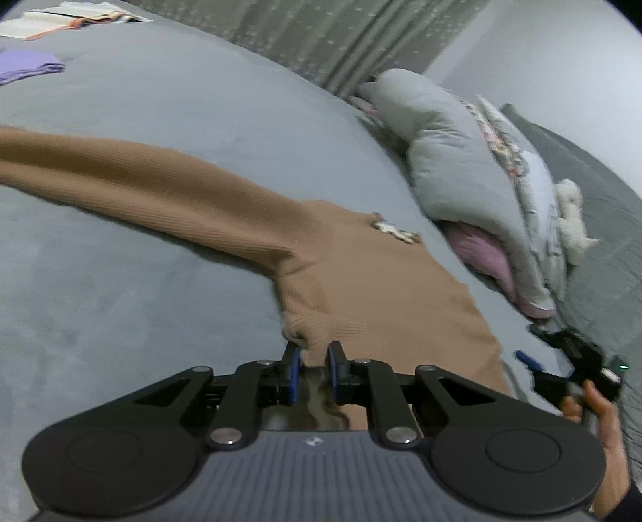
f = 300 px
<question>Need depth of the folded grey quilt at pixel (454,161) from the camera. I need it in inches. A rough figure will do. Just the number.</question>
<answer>24</answer>
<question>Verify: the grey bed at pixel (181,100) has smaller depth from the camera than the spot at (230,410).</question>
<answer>No.</answer>
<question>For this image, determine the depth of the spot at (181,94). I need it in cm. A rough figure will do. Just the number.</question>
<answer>34</answer>
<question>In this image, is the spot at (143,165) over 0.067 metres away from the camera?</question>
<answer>Yes.</answer>
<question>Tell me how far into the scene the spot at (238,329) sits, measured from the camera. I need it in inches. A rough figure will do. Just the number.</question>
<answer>7</answer>
